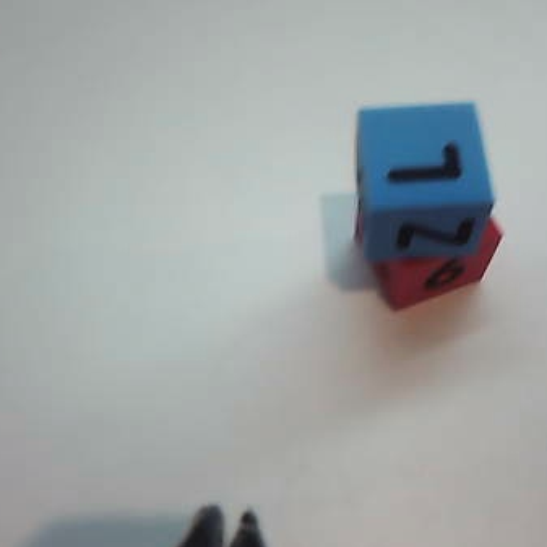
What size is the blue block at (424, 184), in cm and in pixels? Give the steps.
True size ≈ 6.5 cm
Edge pixels: (421, 106), (428, 255)
Apparent size = √((428 − 421)² + (255 − 106)²) = 149 px
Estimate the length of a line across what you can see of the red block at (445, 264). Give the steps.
True size ≈ 5.9 cm
Edge pixels: (383, 288), (497, 245)
Apparent size = √((497 − 383)² + (288 − 245)²) = 122 px
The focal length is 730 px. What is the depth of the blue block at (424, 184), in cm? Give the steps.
Depth = focal length × true size / apparent size = 730 × 6.5 / 149 = 31.8 cm
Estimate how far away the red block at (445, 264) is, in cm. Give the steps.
Depth = focal length × true size / apparent size = 730 × 5.9 / 122 = 35.3 cm
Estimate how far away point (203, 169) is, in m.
0.420
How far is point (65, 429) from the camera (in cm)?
35.5
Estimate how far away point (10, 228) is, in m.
0.406
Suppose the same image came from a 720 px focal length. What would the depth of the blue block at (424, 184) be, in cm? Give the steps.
Depth = focal length × true size / apparent size = 720 × 6.5 / 149 = 31.4 cm
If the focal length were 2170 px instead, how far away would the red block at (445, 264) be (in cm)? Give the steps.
Depth = focal length × true size / apparent size = 2170 × 5.9 / 122 = 104.9 cm
